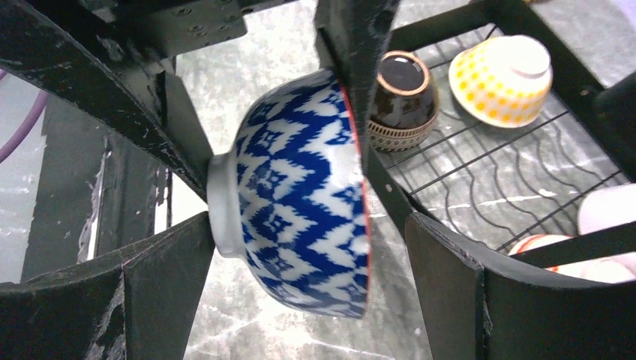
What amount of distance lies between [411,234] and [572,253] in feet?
0.288

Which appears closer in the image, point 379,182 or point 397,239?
point 379,182

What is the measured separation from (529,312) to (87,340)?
0.090 m

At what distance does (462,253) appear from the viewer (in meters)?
0.093

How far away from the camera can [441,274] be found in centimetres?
10.5

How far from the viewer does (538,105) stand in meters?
0.368

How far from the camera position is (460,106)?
41.3 centimetres

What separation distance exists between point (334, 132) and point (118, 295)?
75mm

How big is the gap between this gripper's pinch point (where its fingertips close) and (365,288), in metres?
0.046

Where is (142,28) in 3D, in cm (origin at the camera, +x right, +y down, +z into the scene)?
(-6.3, -5.2, 11.1)

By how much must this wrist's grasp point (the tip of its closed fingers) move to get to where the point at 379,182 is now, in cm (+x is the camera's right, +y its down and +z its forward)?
(6.0, -1.5, 16.6)

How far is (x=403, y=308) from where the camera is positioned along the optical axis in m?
0.313

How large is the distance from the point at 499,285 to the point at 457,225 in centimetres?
30.3

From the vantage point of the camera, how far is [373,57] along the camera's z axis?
4.33 inches

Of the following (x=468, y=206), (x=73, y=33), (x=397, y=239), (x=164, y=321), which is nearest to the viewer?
(x=73, y=33)

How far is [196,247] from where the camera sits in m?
0.127

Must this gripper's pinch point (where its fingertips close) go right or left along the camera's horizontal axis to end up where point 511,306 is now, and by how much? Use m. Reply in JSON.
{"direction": "right", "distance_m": 0.044}

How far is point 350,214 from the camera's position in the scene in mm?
103

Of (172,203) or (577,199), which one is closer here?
(172,203)

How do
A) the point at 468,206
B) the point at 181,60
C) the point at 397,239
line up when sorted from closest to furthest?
the point at 397,239
the point at 468,206
the point at 181,60

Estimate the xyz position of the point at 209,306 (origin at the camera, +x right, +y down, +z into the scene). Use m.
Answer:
(-0.103, 0.116, 0.293)

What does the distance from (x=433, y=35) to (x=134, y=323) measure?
16.85 inches

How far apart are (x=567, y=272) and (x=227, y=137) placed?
0.348 meters

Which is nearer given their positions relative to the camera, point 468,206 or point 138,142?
point 138,142

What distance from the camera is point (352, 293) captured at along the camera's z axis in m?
0.115

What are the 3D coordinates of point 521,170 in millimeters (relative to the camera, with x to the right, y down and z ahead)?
(238, -9, 389)

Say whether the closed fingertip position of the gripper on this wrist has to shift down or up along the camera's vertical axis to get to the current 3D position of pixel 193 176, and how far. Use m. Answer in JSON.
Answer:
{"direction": "up", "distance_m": 0.019}
